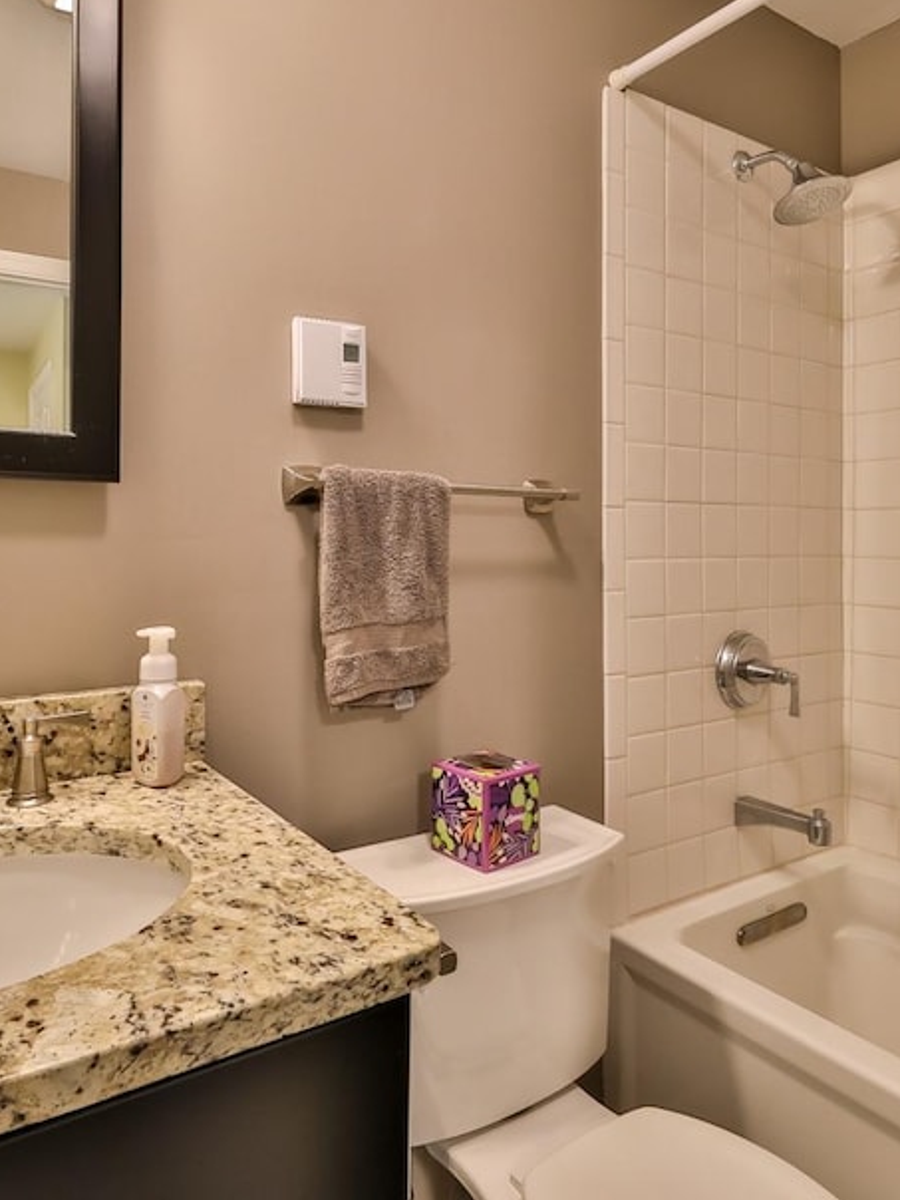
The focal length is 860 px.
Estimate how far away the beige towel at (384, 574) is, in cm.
122.7
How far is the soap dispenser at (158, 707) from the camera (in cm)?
99.4
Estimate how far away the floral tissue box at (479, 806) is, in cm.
120.4
